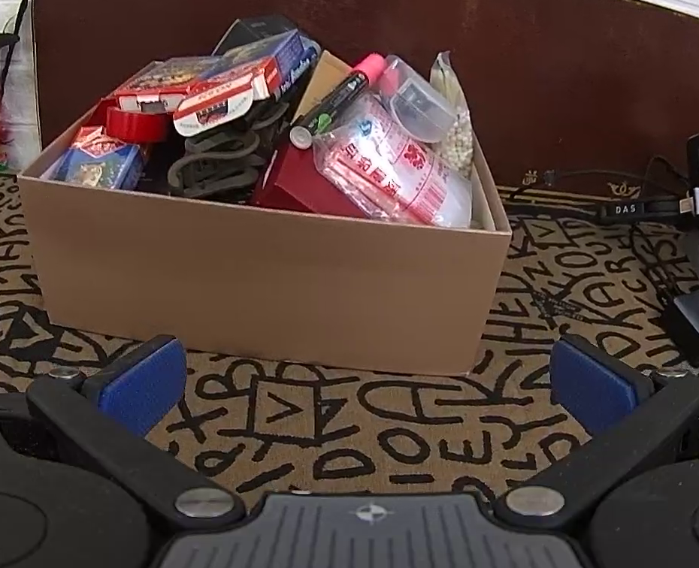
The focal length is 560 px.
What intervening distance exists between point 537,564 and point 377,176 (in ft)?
0.933

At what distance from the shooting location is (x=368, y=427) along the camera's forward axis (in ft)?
1.089

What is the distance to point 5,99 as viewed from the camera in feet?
1.743

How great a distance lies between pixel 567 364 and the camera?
12.0 centimetres

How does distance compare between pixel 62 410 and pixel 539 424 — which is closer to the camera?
pixel 62 410

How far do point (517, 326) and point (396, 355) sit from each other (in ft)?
0.368

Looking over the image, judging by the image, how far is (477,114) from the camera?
1.768ft

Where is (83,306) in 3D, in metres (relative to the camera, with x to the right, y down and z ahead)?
(-0.180, 0.019, 0.354)

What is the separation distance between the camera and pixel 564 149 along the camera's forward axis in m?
0.557

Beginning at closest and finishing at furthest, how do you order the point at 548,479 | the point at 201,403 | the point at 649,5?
the point at 548,479 → the point at 201,403 → the point at 649,5

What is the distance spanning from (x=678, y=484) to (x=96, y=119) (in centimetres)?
43.6

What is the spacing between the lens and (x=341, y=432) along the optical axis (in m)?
0.327

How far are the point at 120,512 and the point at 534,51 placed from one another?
55.1 cm

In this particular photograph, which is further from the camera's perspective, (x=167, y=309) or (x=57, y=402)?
(x=167, y=309)

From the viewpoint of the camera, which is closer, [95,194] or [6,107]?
[95,194]

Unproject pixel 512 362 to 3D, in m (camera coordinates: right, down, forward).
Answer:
(0.115, 0.058, 0.388)

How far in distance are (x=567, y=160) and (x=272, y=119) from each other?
1.186ft

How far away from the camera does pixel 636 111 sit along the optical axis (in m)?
0.530

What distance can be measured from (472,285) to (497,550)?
0.927ft

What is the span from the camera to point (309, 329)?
13.85 inches

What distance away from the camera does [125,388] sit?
102mm

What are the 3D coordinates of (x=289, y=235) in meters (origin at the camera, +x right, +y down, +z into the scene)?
(-0.033, -0.026, 0.308)

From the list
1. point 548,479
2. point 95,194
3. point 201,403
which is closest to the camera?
point 548,479
